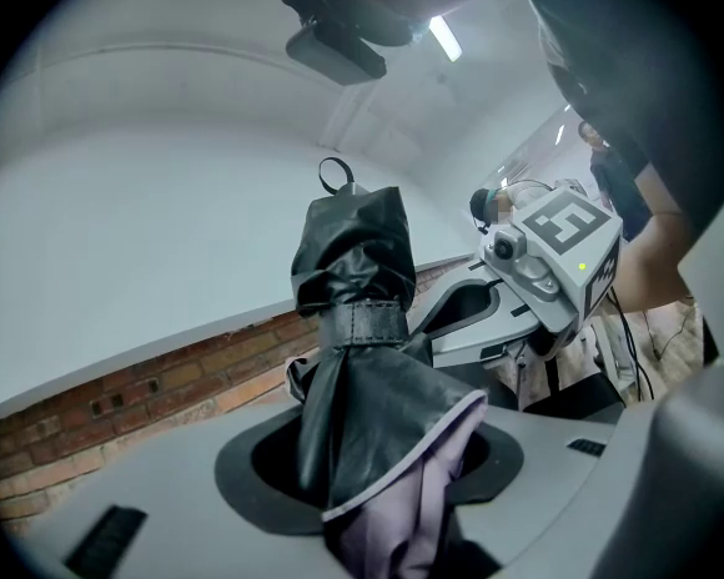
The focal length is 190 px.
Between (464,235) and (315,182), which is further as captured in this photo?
(464,235)

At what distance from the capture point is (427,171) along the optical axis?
2.209 meters

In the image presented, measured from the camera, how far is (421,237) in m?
1.304

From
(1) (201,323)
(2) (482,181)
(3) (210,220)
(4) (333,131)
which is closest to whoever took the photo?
(1) (201,323)

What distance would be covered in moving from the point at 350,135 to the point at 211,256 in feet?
5.905

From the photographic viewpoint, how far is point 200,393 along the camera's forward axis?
0.325 metres

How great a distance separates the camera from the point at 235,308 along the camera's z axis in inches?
14.87

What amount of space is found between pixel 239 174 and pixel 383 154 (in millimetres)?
1873

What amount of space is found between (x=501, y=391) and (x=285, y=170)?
145.2cm

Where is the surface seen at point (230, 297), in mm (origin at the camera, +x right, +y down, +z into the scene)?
(-303, 15, 384)

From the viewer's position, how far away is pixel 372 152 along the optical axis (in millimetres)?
1851

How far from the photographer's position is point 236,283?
410mm

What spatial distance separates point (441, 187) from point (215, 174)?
2432mm

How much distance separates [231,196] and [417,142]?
2.412 m

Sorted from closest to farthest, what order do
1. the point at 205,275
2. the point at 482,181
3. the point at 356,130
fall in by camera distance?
the point at 205,275 → the point at 356,130 → the point at 482,181

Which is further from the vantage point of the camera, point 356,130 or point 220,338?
point 356,130

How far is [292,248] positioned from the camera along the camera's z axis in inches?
22.60

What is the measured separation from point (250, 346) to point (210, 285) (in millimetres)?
192

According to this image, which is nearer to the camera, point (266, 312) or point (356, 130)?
point (266, 312)

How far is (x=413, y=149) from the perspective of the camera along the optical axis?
2.079 m

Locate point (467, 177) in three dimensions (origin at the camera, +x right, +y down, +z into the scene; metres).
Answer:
(1.292, -1.406, 1.983)

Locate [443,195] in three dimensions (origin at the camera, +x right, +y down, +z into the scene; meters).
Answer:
(1.046, -1.233, 2.201)

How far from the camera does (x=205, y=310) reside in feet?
1.103
